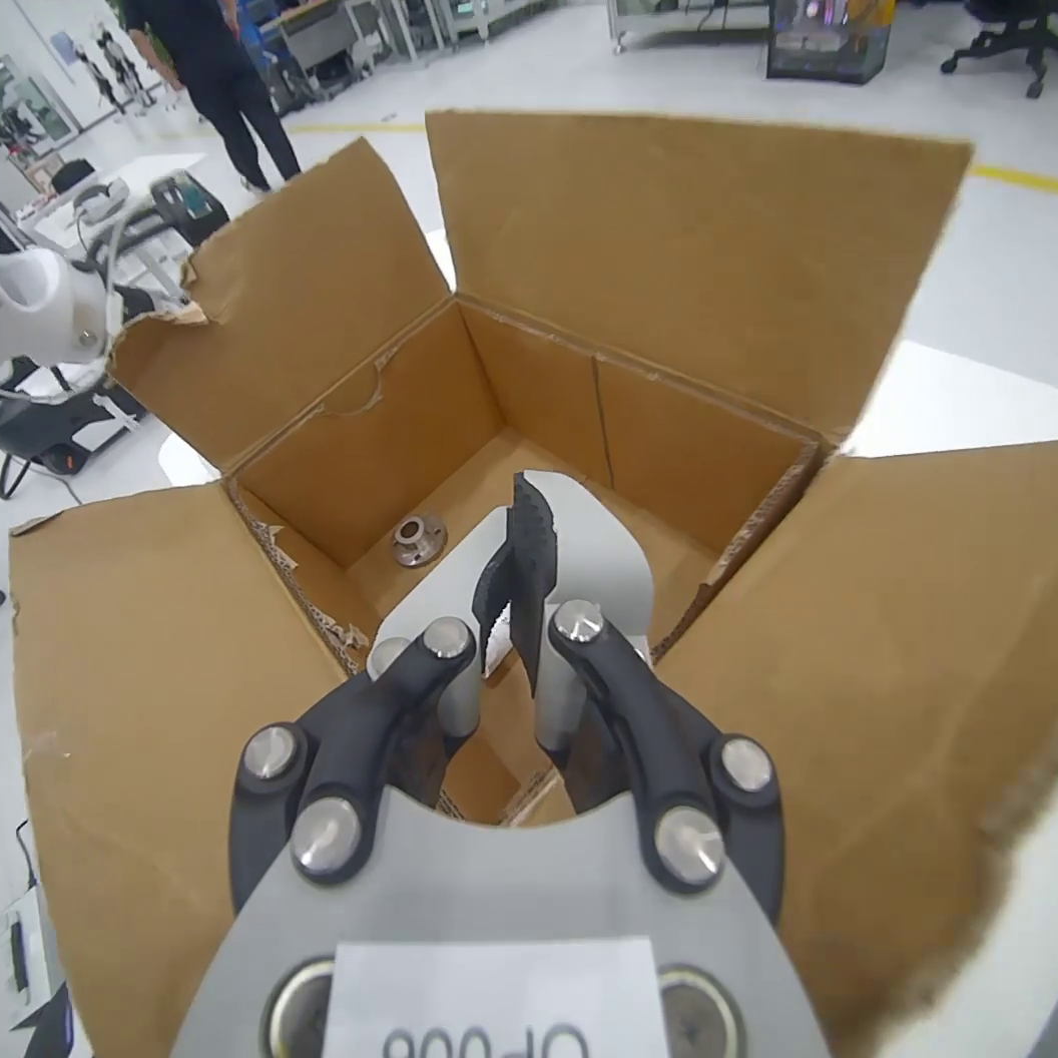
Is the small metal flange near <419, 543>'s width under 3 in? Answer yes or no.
Yes
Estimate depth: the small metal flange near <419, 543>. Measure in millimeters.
434 mm from the camera.
